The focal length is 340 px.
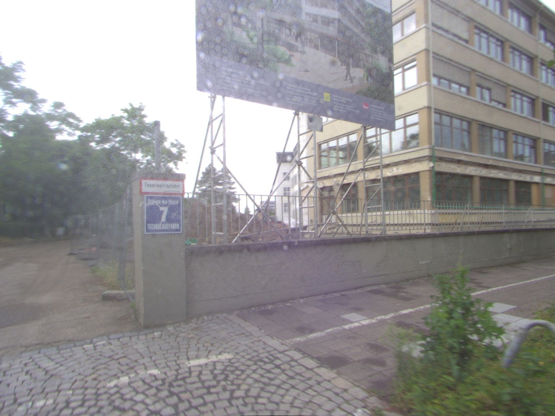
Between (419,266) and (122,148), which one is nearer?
(419,266)

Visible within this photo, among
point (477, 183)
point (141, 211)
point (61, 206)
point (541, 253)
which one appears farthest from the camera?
point (61, 206)

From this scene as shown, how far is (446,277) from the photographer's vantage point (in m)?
7.83

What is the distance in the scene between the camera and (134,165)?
2741 centimetres

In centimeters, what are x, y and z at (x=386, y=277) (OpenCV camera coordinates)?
(225, 138, 703)

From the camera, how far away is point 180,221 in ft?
15.2

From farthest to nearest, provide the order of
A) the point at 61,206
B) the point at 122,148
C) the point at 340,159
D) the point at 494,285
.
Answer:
1. the point at 61,206
2. the point at 340,159
3. the point at 122,148
4. the point at 494,285

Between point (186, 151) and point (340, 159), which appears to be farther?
point (340, 159)

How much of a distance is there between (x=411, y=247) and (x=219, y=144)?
4.68m

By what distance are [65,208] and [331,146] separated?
30.0 meters

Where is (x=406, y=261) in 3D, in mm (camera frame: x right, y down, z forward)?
(2796, 1123, 7404)

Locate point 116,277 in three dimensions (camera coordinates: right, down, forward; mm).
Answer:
(-3910, 1631, 8177)

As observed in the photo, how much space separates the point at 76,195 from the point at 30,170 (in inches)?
464

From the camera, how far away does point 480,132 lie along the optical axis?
96.1ft

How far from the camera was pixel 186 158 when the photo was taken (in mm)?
30472

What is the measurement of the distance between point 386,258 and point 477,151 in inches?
958

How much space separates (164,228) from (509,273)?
8.30m

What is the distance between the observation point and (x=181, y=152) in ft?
101

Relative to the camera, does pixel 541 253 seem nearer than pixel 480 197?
Yes

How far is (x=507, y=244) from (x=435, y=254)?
3.57 metres

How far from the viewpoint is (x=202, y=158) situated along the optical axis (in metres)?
6.77

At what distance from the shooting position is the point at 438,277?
7.81 m

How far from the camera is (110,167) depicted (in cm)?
3237
